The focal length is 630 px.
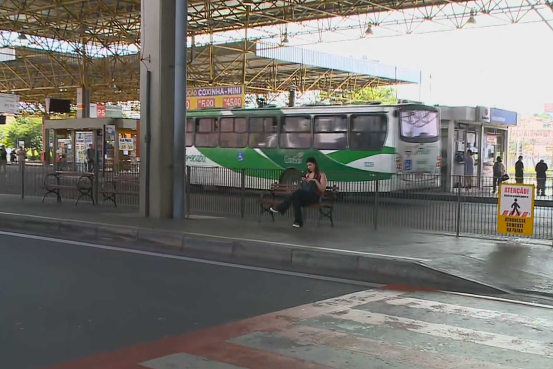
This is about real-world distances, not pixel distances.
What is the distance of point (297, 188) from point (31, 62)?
131 ft

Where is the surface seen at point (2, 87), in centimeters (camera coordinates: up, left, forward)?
(936, 2655, 6150)

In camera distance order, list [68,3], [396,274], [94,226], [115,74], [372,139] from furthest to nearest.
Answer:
[115,74], [68,3], [372,139], [94,226], [396,274]

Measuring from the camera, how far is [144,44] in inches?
598

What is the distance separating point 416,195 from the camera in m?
14.4

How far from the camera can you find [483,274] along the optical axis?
366 inches

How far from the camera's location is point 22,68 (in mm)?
53406

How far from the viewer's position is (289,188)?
50.3 feet

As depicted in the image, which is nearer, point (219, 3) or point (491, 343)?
point (491, 343)

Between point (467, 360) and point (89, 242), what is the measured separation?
9.13 meters

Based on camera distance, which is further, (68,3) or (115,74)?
(115,74)

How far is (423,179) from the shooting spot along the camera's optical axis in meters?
15.1

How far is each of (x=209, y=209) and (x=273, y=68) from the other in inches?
1179

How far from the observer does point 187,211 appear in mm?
16297

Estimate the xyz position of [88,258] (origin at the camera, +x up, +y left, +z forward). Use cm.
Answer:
(-126, 319, 1072)

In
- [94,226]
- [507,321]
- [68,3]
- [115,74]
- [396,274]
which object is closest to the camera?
[507,321]

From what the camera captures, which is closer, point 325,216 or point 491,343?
point 491,343

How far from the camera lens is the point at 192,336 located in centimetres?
629

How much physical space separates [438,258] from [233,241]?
3674 millimetres

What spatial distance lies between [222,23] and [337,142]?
16.7 metres

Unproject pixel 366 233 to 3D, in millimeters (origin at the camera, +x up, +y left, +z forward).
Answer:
(-1022, -1897, 13305)

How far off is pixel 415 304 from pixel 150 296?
3311 mm

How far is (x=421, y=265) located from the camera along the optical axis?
9.61m
